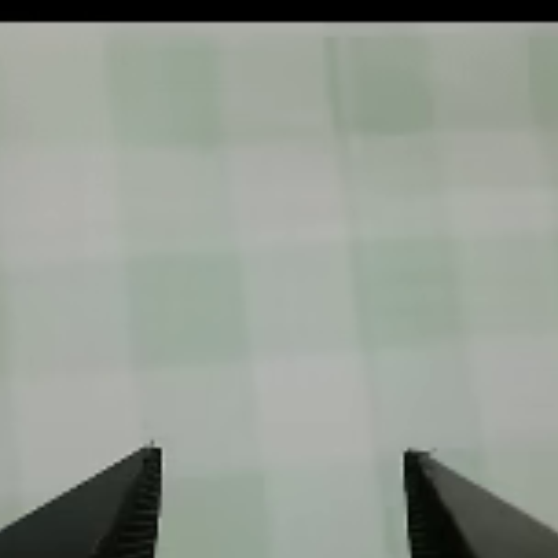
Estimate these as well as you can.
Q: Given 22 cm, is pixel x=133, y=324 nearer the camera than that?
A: no
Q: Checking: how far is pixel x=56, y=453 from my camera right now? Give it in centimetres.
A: 28.2 cm
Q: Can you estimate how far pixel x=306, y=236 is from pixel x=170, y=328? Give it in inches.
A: 2.2 in
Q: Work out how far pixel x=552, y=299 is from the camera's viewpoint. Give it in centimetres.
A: 31.5 cm
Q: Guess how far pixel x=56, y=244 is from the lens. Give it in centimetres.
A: 29.5 cm
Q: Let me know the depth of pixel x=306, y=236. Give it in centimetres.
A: 30.7 cm
